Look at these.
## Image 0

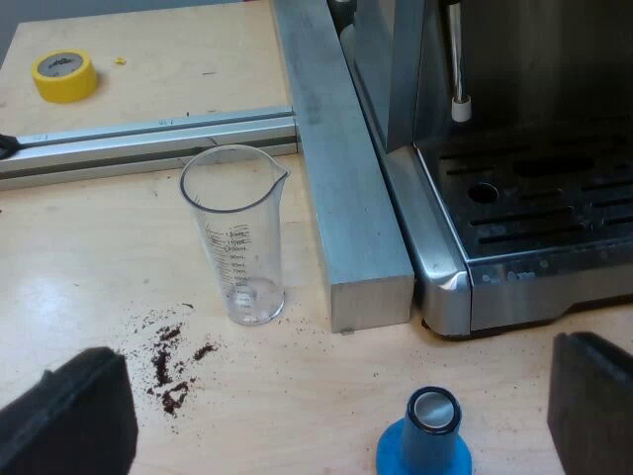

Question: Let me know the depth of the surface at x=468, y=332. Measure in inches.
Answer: 14.6 inches

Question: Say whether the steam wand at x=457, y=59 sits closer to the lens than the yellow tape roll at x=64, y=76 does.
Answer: yes

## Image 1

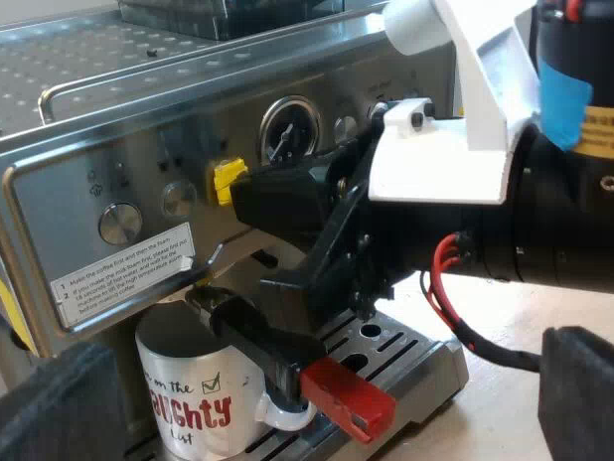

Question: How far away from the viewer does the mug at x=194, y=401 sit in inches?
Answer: 15.5 inches

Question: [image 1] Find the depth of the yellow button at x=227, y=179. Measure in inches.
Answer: 11.9 inches

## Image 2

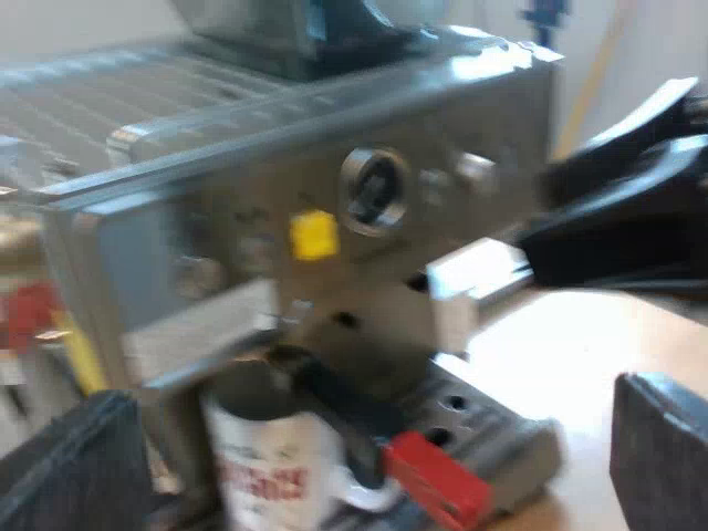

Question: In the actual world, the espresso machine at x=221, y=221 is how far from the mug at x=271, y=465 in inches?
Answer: 7.2 inches

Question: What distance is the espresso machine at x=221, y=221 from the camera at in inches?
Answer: 11.1 inches

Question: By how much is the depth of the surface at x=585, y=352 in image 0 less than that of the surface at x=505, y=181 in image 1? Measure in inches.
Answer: 4.1 inches

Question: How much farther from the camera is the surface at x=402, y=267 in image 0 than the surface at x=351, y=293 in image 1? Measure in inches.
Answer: 5.2 inches

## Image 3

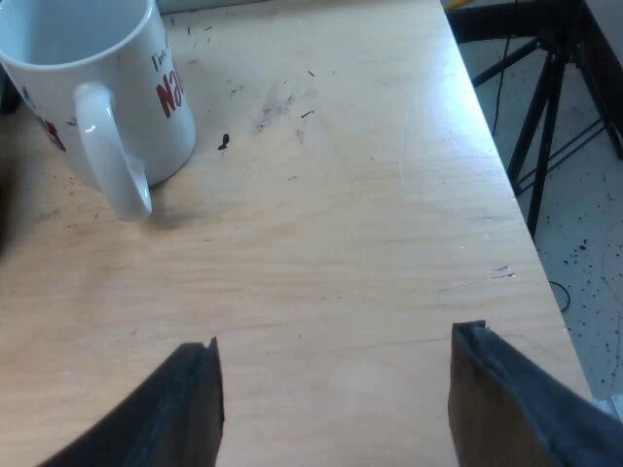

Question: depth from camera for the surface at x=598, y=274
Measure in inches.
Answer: 48.0 inches

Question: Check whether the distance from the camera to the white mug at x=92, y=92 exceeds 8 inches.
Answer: yes

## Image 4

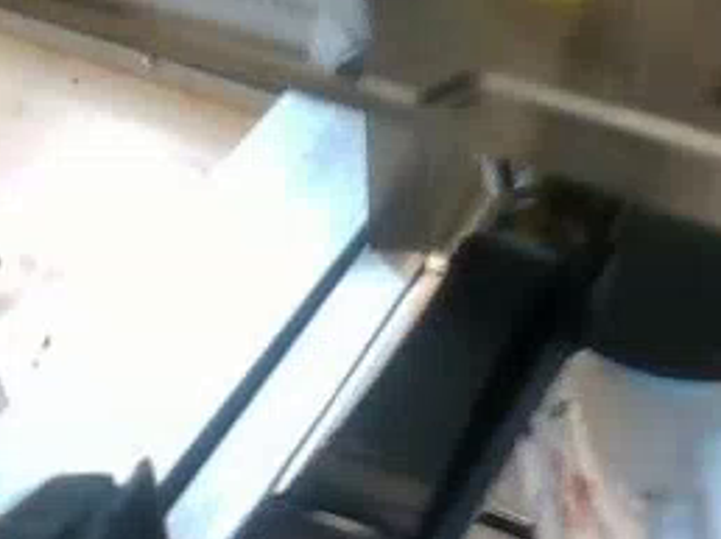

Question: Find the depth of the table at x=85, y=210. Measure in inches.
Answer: 22.3 inches

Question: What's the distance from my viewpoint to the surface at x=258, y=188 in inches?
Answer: 19.5 inches

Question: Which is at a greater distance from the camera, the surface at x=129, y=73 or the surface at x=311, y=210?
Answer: the surface at x=129, y=73

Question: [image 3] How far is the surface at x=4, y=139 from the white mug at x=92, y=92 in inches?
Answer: 5.4 inches

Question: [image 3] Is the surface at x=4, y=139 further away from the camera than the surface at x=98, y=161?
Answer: yes

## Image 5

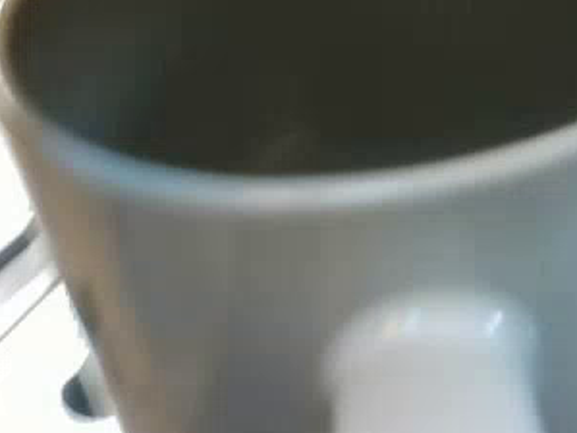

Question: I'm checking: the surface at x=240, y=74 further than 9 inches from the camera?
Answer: no

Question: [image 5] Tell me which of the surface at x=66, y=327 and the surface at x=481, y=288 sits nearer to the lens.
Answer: the surface at x=481, y=288

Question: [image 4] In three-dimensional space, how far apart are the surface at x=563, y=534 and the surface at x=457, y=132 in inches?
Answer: 6.1 inches

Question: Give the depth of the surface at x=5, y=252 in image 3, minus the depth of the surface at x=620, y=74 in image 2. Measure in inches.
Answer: -41.3 inches

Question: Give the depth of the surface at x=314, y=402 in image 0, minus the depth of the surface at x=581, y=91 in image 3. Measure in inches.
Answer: -44.4 inches

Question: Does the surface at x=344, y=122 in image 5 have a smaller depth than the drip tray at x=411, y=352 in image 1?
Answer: yes

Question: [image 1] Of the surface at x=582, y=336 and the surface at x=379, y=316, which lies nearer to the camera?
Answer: the surface at x=582, y=336

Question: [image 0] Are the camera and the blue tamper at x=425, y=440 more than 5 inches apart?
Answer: yes

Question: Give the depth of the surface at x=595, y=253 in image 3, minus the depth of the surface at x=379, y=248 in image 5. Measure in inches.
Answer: 45.0 inches

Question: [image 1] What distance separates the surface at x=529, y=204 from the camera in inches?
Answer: 8.2 inches

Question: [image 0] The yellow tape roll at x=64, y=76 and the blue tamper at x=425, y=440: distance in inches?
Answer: 18.3 inches

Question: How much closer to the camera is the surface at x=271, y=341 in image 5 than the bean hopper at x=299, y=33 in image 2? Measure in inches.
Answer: 9.3 inches

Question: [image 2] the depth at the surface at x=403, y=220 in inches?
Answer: 14.1 inches

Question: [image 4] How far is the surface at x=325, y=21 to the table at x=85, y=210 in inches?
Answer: 13.4 inches

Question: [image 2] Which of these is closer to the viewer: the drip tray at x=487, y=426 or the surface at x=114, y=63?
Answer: the surface at x=114, y=63

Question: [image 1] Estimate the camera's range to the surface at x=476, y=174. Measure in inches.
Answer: 8.3 inches

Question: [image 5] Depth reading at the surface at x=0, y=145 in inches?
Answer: 12.5 inches

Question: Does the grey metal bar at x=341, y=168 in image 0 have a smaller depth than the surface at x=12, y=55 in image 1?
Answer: no

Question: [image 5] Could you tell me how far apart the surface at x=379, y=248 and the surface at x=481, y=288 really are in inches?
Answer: 0.4 inches

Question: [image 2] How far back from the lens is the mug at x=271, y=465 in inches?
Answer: 15.9 inches

